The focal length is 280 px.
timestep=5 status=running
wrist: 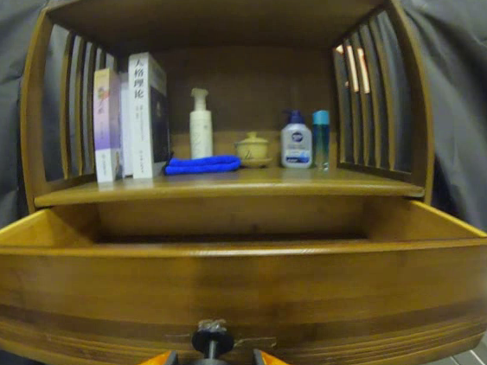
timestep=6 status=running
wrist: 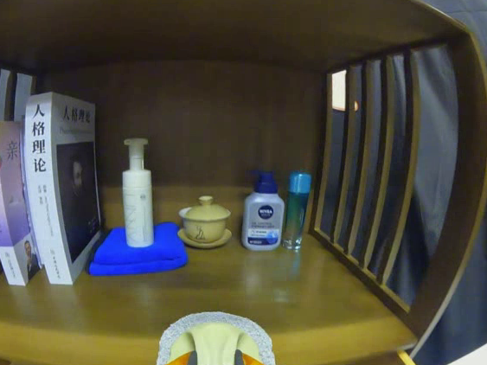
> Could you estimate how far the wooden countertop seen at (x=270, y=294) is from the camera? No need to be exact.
0.30 m
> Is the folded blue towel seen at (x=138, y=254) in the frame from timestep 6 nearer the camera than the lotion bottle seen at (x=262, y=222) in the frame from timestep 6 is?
yes
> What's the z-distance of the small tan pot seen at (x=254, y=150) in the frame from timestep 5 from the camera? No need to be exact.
0.55 m
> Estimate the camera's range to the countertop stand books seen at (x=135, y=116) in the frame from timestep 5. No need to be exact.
0.44 m
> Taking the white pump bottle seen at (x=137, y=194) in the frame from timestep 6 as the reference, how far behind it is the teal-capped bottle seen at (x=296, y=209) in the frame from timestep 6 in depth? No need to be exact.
0.06 m
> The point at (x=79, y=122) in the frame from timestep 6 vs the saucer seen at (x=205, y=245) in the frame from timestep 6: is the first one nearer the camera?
yes
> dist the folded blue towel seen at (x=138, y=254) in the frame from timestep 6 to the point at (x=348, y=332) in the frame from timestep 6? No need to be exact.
0.27 m
